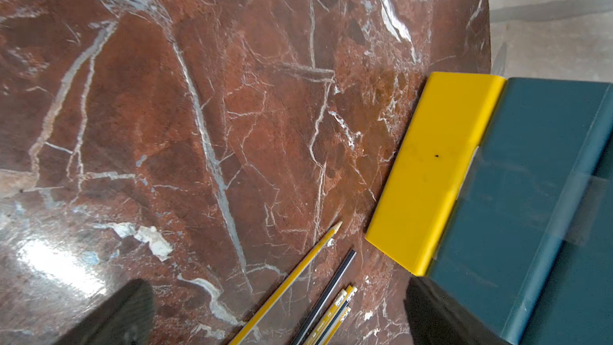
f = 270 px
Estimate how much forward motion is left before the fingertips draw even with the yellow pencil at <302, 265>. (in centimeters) Estimated 12.5 centimeters.
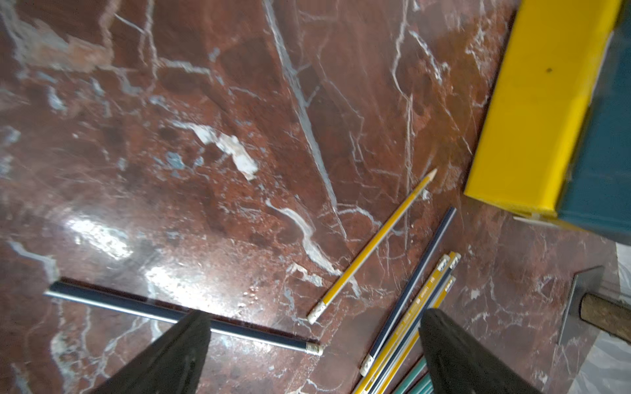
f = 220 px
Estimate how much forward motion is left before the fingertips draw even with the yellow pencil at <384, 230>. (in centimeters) Estimated 10.8 centimeters.
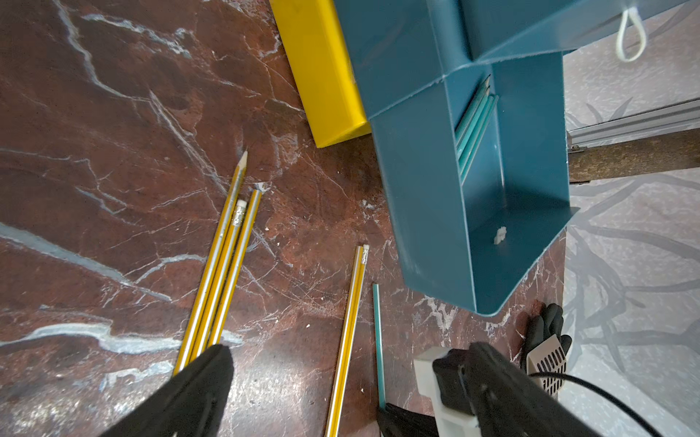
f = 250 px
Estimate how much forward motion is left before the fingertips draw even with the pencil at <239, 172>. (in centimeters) Estimated 12.4 centimeters.
